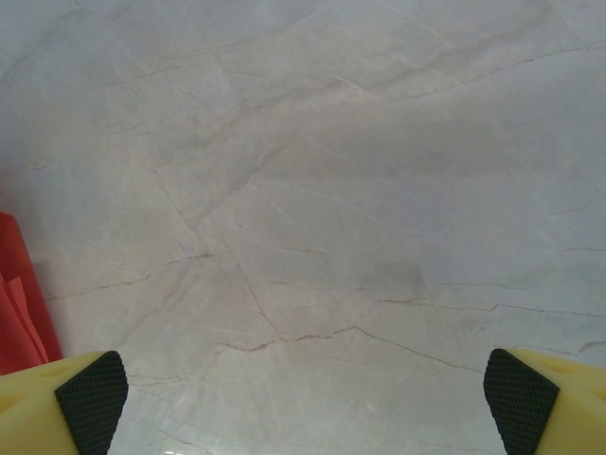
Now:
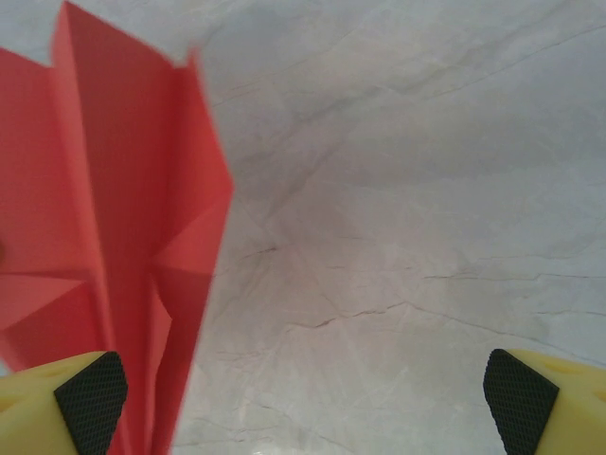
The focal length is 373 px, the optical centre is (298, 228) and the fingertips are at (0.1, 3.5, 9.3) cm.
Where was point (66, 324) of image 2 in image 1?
out of view
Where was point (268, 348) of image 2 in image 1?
[192, 372]
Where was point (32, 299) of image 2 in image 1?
out of view
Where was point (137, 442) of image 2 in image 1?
out of view
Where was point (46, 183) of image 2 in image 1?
out of view
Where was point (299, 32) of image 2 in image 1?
[253, 4]
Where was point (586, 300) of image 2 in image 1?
[541, 334]
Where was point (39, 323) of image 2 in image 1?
out of view
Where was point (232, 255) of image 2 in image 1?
[154, 259]
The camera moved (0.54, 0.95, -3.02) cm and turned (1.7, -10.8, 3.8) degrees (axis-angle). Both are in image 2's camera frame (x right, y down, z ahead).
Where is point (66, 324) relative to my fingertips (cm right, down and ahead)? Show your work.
Match in image 1: out of view, so can't triangulate
Depth ≈ 14.1 cm
Right of the camera = (x - centre x) × depth / focal length = (66 - 298) × 14.1 / 373 = -8.8 cm
Down from the camera = (y - centre y) × depth / focal length = (324 - 228) × 14.1 / 373 = 3.6 cm
From the fingertips = (right, down, depth) - fingertips = (-8.8, 3.6, 14.1) - (0.1, 3.5, 9.3) = (-8.9, 0.1, 4.8) cm
Between the fingers? no
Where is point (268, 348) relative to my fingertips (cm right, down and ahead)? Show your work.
Match in image 1: (192, 372)
Lens distortion: small
With the camera's turn undone = (192, 372) rotated by (-1.7, 10.8, -3.8) degrees = (274, 384)
Disparity in y = 384 - 348 = 36 px
Pixels from centre = 384 - 228 = 156 px
Depth = (focal length × move down - pixels from centre × move ahead) / disparity = (373 × 0.95 - 156 × (-3.02)) / 36 = (354.35 - (-471.12)) / 36 = 825.47 / 36 = 22.9 cm
Right of the camera = (x - centre x) × depth / focal length = (268 - 298) × 22.9 / 373 = -1.8 cm
Down from the camera = (y - centre y) × depth / focal length = (348 - 228) × 22.9 / 373 = 7.4 cm
From the fingertips = (right, down, depth) - fingertips = (-1.8, 7.4, 22.9) - (0.1, 3.5, 9.3) = (-1.9, 3.9, 13.6) cm
Between the fingers? no
